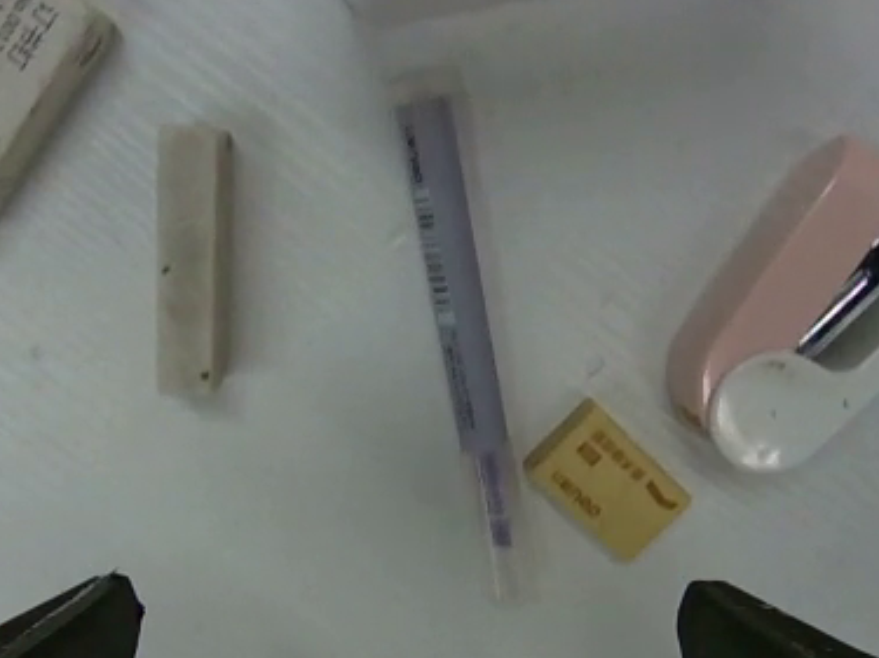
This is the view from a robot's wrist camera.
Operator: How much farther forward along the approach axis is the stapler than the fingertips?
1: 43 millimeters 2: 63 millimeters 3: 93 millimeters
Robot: 2
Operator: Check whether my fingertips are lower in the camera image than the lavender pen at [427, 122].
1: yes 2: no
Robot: 1
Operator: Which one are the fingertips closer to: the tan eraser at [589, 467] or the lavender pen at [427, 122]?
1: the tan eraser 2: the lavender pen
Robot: 1
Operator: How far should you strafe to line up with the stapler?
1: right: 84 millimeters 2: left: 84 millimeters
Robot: 1
